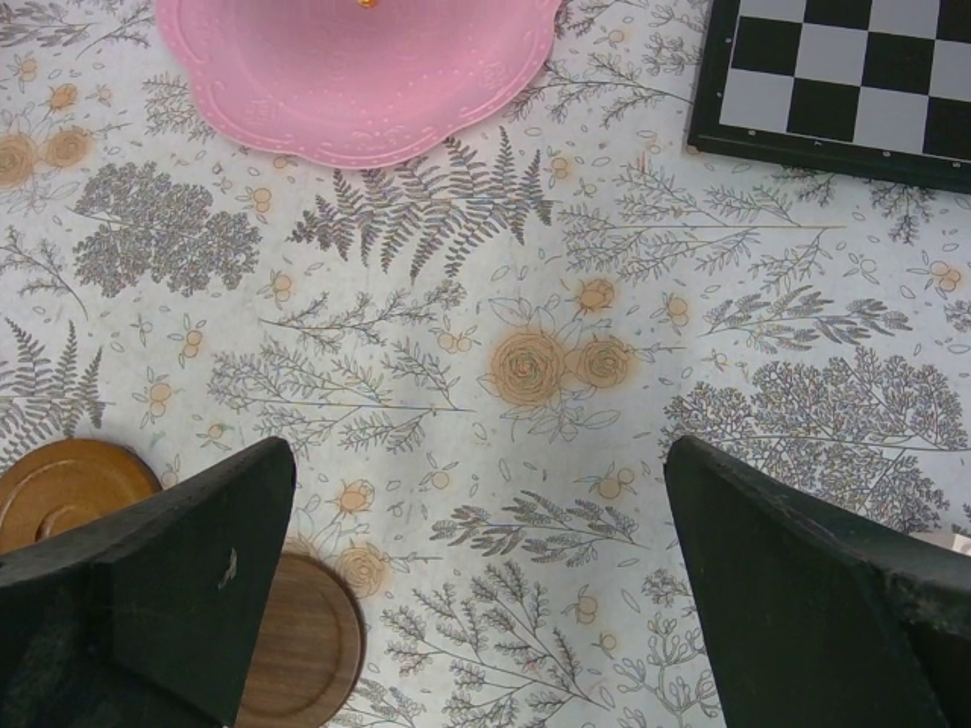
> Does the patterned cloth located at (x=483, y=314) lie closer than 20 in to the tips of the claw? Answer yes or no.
Yes
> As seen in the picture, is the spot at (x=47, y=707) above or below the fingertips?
Below
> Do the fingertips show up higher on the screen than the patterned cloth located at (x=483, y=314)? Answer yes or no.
No
